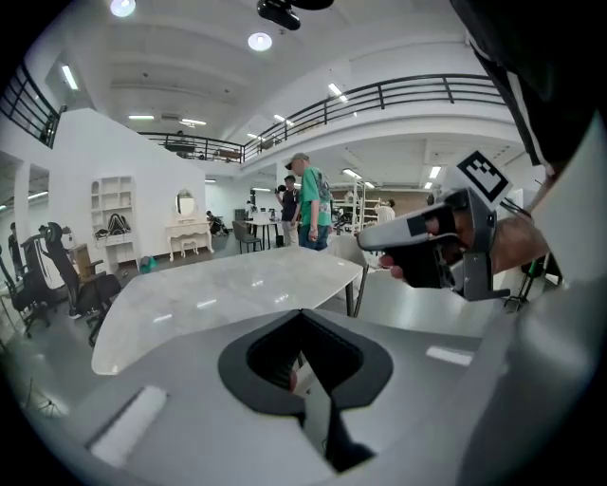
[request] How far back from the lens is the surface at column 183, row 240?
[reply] 2.701 meters
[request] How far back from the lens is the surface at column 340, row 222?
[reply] 2.916 meters
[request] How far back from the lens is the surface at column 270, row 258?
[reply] 0.913 meters
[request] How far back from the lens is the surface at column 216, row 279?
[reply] 0.609 meters
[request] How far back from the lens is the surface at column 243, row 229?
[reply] 2.576 meters
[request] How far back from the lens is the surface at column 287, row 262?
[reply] 0.859 meters
